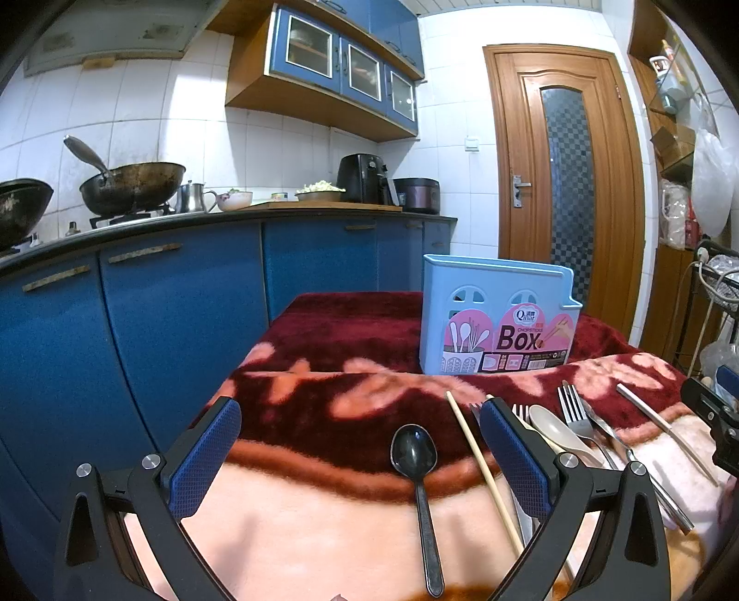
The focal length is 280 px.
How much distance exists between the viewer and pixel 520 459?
0.070 meters

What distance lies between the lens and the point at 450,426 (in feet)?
0.649

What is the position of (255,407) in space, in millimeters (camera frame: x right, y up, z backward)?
(-92, -77, -223)

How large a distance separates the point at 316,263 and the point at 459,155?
1.206 m

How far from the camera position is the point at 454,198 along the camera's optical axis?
1.498 m

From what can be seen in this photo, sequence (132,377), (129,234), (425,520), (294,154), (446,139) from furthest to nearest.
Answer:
(446,139) > (294,154) > (132,377) > (129,234) > (425,520)

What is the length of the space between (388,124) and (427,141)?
315 mm

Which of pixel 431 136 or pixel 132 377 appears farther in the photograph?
pixel 431 136

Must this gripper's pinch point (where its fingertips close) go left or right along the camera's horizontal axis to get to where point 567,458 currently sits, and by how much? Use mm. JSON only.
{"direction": "right", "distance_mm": 59}

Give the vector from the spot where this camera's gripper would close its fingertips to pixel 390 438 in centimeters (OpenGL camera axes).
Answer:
(2.0, -5.2, -6.0)

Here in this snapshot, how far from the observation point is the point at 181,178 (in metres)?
0.594

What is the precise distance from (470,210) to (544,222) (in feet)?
1.408

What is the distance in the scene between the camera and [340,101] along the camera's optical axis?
977mm

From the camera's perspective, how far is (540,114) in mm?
1027

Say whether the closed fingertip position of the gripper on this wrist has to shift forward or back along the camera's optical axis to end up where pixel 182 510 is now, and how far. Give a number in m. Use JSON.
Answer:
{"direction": "back", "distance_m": 0.076}

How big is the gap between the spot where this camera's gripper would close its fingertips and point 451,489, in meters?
0.087

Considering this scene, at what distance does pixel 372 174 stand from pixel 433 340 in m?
1.125

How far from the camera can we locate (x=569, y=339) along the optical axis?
268mm

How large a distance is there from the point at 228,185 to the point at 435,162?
116.7 centimetres

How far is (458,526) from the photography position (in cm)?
11.6

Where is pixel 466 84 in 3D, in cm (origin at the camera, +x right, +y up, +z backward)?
(61.4, 137.7, -119.5)

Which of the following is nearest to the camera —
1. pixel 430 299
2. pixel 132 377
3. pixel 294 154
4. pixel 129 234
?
pixel 430 299

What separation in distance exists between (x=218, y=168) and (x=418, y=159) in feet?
3.846

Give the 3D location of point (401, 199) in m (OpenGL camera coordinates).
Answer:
(0.202, 0.616, -1.413)

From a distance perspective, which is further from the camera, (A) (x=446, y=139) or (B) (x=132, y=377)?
(A) (x=446, y=139)

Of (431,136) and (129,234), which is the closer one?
(129,234)

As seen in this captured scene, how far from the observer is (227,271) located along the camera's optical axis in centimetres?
56.6
